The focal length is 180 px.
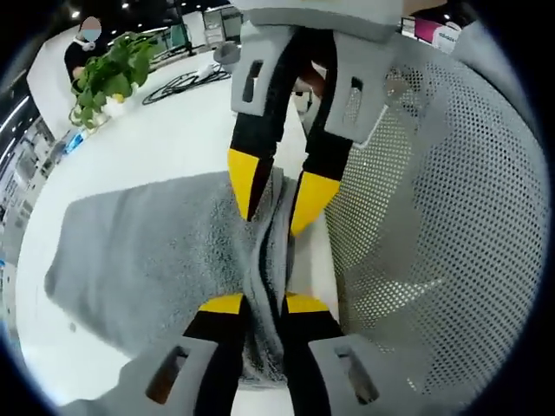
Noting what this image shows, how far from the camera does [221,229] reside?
5.38 inches

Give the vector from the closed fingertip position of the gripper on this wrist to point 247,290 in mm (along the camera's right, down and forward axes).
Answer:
(-13, 2, -12)

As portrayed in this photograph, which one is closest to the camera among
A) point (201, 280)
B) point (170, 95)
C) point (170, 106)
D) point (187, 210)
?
point (201, 280)

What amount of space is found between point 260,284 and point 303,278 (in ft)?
0.122

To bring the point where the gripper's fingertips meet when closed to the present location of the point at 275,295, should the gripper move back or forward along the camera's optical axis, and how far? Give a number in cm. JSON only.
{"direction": "back", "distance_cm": 2.0}

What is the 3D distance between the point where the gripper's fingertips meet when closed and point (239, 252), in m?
0.029

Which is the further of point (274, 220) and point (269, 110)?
point (274, 220)

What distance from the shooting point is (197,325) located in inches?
2.64

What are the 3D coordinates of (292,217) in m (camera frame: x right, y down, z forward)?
(0.013, 0.004, 0.113)

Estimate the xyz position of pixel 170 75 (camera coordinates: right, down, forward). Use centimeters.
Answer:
(-49.2, -66.3, 61.7)

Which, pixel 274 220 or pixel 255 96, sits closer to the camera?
pixel 255 96

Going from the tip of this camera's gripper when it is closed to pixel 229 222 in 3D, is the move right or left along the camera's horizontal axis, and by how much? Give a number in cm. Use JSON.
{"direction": "left", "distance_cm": 2.9}

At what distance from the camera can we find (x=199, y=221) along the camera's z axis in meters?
0.141

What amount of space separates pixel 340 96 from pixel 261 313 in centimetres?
12.6

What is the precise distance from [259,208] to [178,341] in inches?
4.29

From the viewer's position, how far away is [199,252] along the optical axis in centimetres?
12.8

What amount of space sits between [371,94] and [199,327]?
13.6 centimetres

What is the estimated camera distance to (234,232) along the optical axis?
0.447 feet

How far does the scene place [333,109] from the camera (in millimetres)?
77

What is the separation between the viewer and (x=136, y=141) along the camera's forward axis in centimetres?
27.3

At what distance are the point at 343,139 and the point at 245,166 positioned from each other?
0.188ft

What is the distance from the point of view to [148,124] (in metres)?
0.309

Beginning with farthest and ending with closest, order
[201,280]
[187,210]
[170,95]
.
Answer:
[170,95], [187,210], [201,280]

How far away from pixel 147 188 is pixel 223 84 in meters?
0.359

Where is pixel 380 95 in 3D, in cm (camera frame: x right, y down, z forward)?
(5.4, -5.7, 6.5)

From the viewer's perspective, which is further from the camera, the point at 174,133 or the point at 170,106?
the point at 170,106

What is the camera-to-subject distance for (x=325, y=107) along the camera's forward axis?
0.262 ft
